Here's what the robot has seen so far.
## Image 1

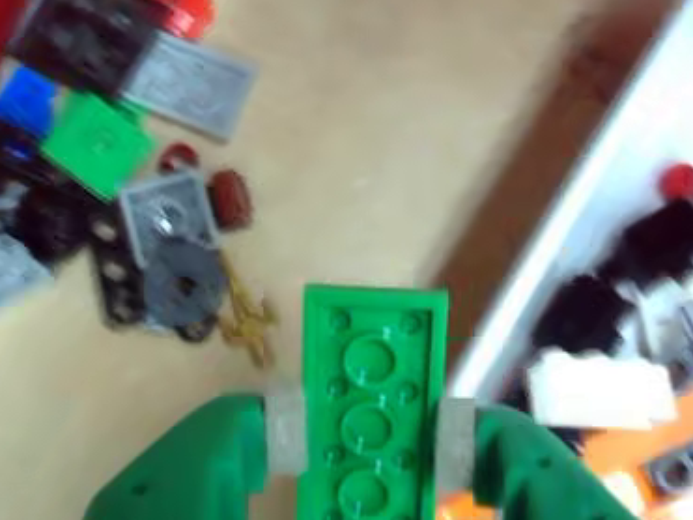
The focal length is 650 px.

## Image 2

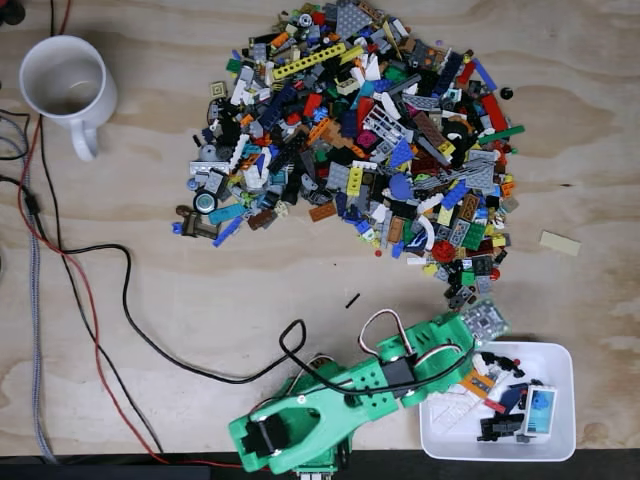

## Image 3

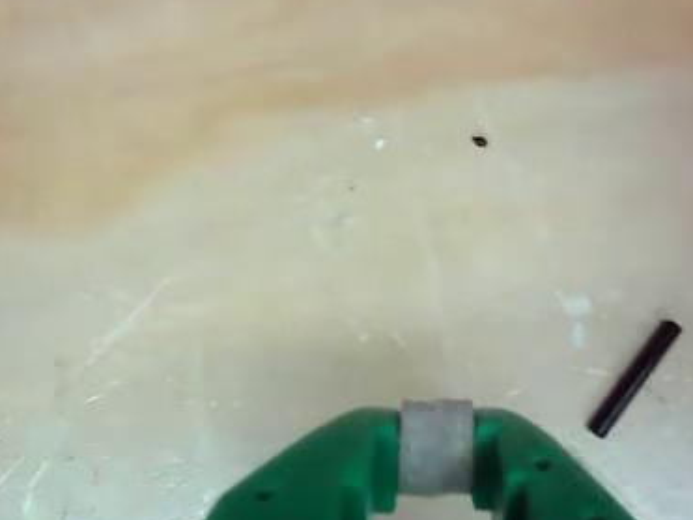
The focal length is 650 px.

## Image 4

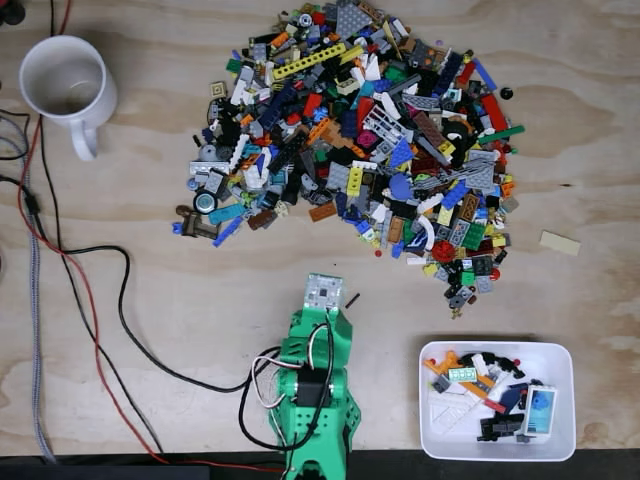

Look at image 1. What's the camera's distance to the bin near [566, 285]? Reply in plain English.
It's 13.2 centimeters away.
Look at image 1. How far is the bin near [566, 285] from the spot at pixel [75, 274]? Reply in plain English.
Around 9.9 centimeters.
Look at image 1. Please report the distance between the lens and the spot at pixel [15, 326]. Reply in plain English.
Somewhere near 12.7 centimeters.
